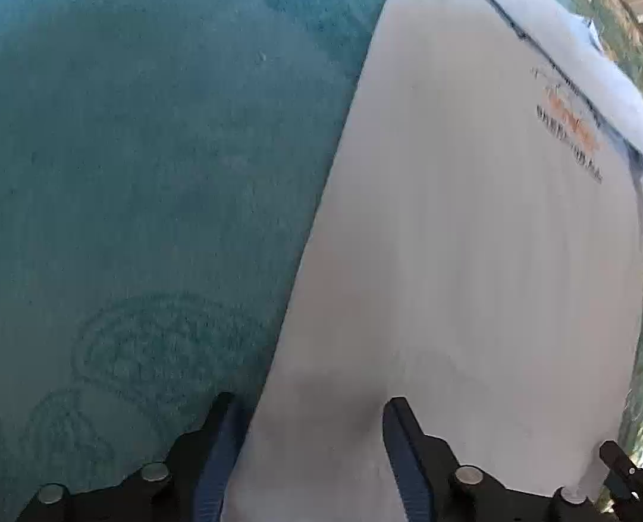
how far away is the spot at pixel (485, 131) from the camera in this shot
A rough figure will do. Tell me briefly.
I'd estimate 18 cm.
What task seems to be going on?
The gripper seems to be reaching toward a piece of white material, perhaps to pick it up or move it.
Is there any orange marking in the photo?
Yes, there is a small orange marking near the top right.
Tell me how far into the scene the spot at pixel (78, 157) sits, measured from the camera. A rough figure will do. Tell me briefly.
That's 10 cm.
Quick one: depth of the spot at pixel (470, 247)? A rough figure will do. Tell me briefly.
About 16 cm.
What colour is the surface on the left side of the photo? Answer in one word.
Teal
